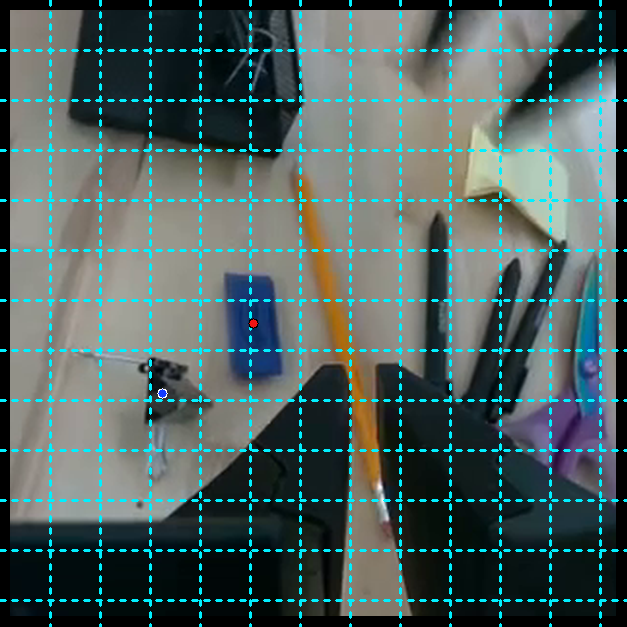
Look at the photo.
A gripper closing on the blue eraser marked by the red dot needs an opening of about 2.1 cm.
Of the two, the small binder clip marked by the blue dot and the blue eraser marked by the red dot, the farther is the blue eraser.
